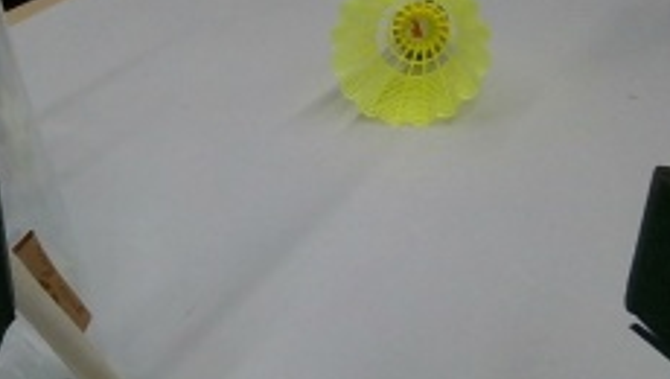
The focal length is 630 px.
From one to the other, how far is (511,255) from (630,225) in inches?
1.66

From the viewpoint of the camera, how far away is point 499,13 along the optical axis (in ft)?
1.190

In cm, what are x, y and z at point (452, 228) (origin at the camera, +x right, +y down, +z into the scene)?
(4.0, 1.4, 22.4)

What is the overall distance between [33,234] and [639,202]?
19.7 cm

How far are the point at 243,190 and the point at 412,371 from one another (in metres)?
0.104

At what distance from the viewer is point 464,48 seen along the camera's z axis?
26.7 cm

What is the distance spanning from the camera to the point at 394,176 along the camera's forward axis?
0.251 m

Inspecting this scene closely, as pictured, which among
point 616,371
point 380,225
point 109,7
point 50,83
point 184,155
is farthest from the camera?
point 109,7

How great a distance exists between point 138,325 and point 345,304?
66mm

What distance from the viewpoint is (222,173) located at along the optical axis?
10.24 inches

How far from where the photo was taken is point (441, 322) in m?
0.192

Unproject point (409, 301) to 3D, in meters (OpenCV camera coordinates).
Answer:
(0.022, 0.035, 0.199)

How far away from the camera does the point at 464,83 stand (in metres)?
0.270

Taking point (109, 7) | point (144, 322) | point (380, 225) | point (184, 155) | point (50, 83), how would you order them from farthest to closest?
point (109, 7) → point (50, 83) → point (184, 155) → point (380, 225) → point (144, 322)

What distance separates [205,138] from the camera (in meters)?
0.283

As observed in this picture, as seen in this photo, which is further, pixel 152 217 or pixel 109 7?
pixel 109 7

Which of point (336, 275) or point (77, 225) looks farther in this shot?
point (77, 225)

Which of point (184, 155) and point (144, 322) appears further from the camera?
point (184, 155)

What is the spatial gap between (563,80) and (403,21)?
80mm

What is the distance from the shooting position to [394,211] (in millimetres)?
234

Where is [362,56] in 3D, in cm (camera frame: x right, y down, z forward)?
(1.1, -5.7, 27.6)

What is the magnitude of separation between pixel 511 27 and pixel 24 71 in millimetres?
276

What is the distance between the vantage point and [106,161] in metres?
0.273
